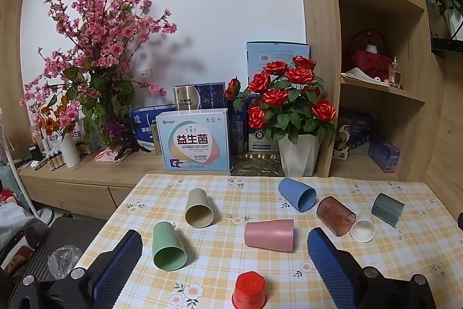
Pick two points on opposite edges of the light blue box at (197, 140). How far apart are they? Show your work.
Real size ≈ 26.6 cm
Edge pixels: (160, 143), (228, 139)
Apparent size = √((228 - 160)² + (143 - 139)²) = 68 px
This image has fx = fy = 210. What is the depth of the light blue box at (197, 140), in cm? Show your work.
Distance = focal length × real size / apparent size = 210 × 26.6 / 68 = 82.1 cm
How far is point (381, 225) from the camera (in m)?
0.433
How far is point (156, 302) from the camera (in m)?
0.320
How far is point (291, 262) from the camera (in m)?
0.390
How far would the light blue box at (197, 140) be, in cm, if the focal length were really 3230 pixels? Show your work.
Distance = focal length × real size / apparent size = 3230 × 26.6 / 68 = 1263.5 cm
